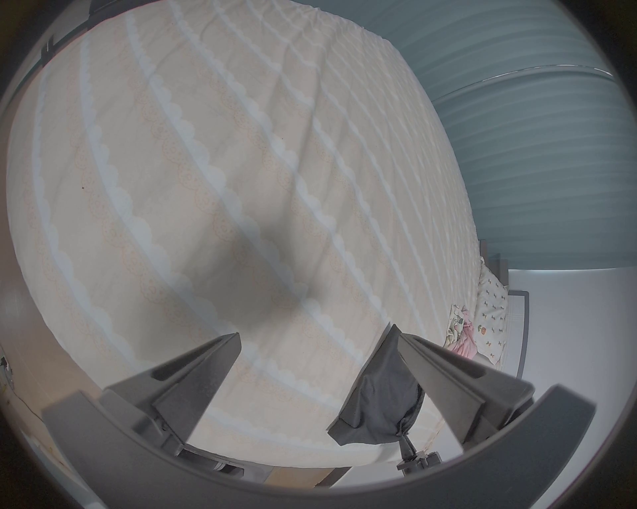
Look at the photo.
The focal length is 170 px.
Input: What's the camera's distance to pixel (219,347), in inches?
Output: 2.8 inches
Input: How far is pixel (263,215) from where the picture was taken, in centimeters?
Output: 15.7 centimeters
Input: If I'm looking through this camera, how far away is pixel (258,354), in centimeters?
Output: 14.8 centimeters
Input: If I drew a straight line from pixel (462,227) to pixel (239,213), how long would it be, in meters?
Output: 0.914 meters
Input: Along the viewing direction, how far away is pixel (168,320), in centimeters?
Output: 10.6 centimeters
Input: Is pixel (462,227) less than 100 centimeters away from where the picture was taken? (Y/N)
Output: Y
